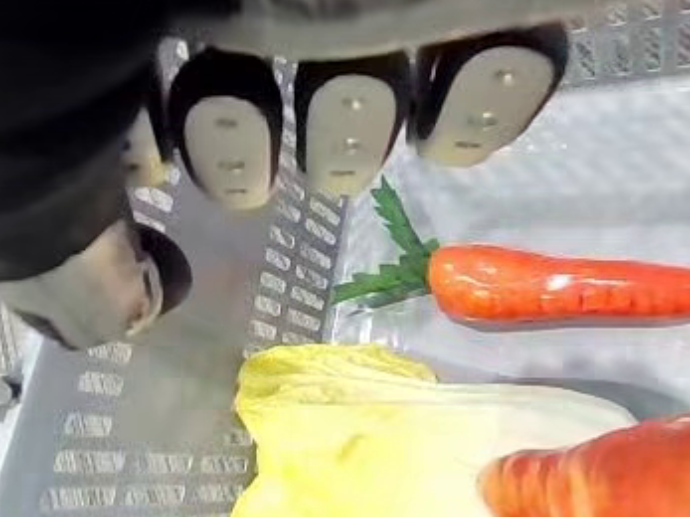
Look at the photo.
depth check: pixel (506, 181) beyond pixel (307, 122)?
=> yes
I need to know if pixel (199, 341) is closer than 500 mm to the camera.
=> yes
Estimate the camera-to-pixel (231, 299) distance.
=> 276 mm
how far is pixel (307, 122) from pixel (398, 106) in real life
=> 14 mm
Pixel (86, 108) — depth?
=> 62 mm
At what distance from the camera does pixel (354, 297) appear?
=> 357 mm
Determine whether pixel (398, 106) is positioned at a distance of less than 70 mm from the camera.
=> no
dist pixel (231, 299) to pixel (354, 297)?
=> 99 mm
